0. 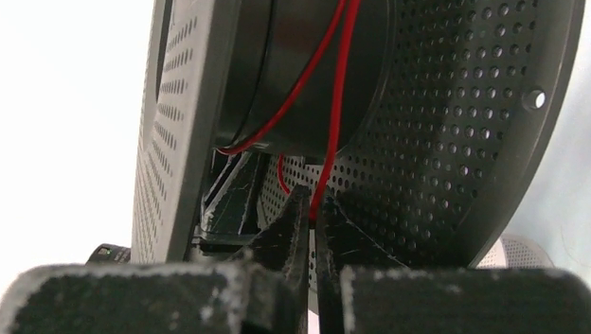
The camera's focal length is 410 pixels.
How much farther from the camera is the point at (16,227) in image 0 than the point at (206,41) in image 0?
around 23 in
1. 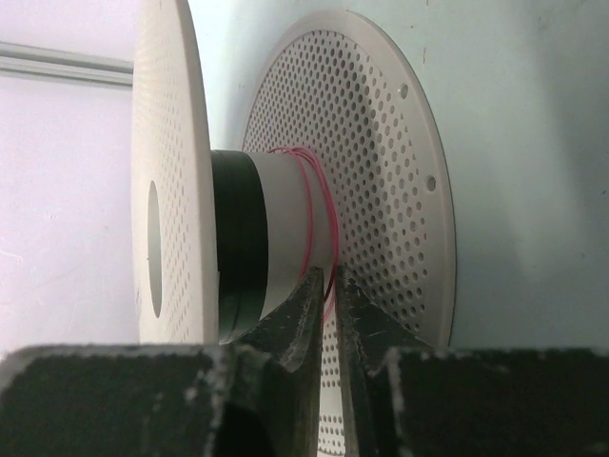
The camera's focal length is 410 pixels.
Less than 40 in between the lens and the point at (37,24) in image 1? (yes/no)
yes
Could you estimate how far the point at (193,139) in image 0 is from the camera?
around 3 in
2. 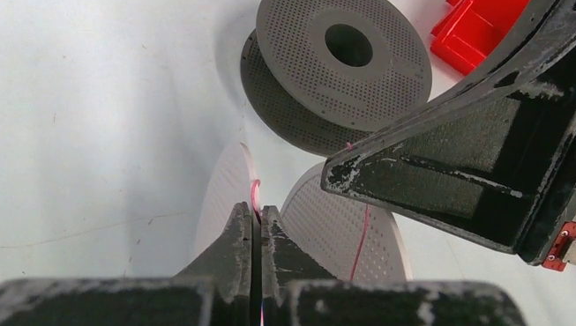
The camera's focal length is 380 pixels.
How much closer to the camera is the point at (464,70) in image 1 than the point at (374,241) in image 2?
3 in
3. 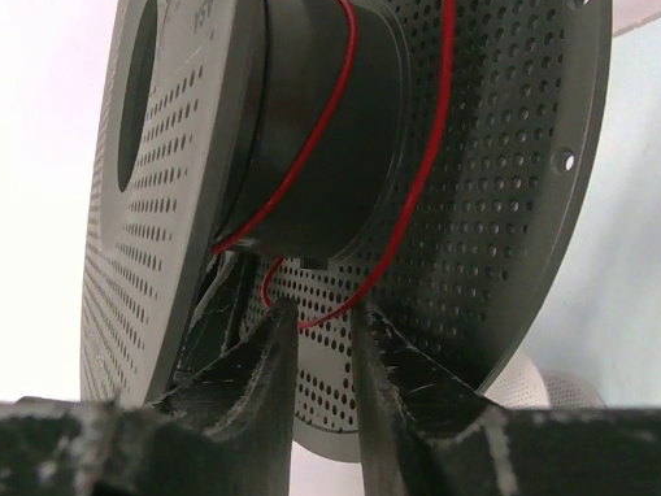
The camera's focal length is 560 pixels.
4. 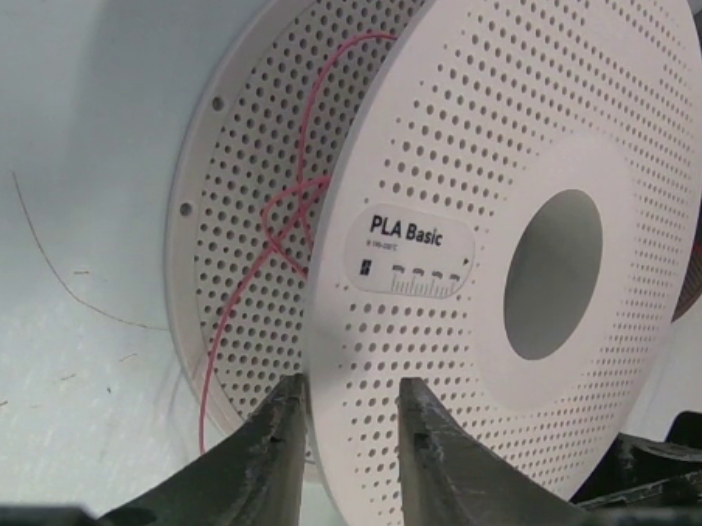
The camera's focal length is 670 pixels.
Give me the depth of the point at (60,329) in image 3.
around 25 in
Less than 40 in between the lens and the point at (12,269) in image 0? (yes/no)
yes
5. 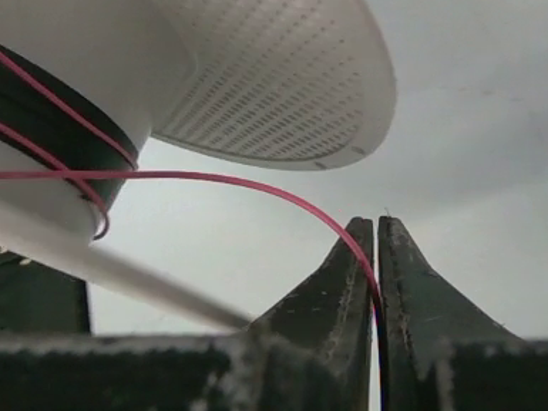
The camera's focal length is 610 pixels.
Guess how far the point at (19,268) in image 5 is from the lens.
around 18 in
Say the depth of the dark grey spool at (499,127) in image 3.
around 5 in
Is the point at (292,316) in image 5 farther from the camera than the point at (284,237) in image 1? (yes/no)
no
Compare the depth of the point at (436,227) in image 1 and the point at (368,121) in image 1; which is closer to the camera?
the point at (436,227) in image 1
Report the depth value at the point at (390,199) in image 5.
around 14 in
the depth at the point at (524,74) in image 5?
around 14 in
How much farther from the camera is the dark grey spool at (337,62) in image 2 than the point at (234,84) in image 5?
9 in
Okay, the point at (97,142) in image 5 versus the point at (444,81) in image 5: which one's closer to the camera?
the point at (97,142) in image 5
